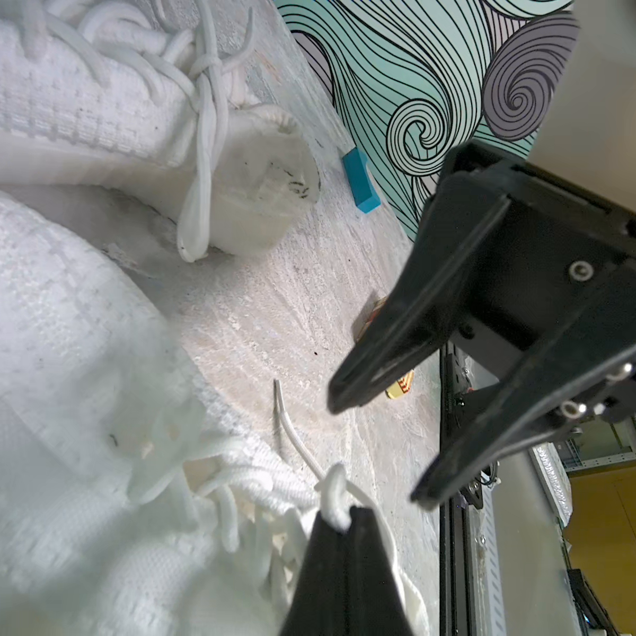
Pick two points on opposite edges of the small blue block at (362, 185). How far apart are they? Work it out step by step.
Physical size ≈ 8.1 cm
Edges: (351, 150), (370, 211)
Apparent size = √((370 − 351)² + (211 − 150)²) = 64 px
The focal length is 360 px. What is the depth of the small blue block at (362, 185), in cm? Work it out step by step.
Depth = focal length × physical size ÷ apparent size = 360 × 8.1 ÷ 64 = 45.6 cm
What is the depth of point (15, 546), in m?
0.088
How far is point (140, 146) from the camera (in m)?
0.144
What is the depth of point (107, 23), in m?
0.133
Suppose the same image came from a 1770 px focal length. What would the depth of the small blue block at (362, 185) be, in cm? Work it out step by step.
Depth = focal length × physical size ÷ apparent size = 1770 × 8.1 ÷ 64 = 224.0 cm
